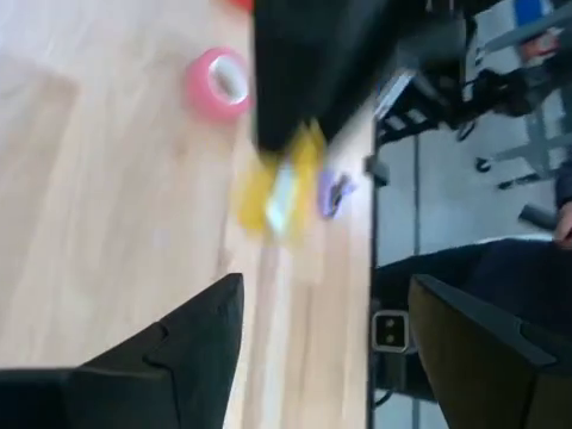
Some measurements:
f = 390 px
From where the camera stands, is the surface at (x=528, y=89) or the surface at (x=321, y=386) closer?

surface at (x=321, y=386)

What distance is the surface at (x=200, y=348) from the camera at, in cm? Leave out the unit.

7.1

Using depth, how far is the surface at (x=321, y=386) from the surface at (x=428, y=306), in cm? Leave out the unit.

34.4

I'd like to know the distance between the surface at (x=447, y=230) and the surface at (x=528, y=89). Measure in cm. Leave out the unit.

220.9

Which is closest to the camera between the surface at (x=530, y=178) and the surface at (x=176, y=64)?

surface at (x=176, y=64)

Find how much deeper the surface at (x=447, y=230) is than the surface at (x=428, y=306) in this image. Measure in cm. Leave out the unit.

264.2

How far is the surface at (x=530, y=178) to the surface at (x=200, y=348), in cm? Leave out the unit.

403.7

